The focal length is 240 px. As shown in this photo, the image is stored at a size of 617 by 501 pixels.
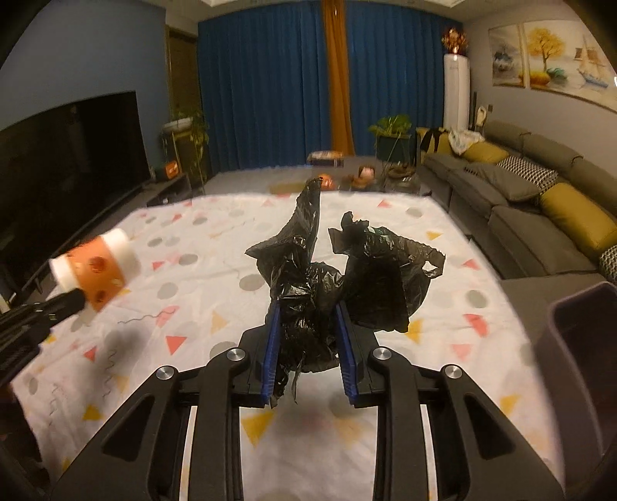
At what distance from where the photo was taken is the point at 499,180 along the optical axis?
47.66 inches

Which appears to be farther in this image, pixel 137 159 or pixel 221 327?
pixel 137 159

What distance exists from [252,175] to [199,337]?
285.1cm

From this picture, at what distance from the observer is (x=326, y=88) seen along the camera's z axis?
7.957 feet

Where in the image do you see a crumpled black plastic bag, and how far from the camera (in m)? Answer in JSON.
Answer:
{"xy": [381, 278], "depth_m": 0.109}

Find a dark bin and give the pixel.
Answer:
(579, 327)

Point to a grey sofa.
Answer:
(540, 215)

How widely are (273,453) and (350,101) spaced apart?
315.4 centimetres

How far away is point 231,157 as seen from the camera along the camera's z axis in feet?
9.745

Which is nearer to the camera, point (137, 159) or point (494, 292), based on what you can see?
point (494, 292)

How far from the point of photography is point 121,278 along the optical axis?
6.30 inches

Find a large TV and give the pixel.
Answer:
(69, 161)

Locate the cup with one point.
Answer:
(96,266)

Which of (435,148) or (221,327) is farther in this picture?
(435,148)

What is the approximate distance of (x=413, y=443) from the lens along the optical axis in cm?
3.9

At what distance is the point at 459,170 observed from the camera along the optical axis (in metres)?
1.557

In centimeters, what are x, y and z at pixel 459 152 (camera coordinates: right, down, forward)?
(151.8, -99.7, 187.9)

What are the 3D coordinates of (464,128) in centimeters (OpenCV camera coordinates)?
(196.9, -153.5, 220.4)

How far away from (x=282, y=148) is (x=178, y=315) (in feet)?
9.887

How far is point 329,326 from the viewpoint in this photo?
11.4 cm

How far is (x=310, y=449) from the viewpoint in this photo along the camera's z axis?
127 mm

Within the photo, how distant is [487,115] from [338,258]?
3140mm
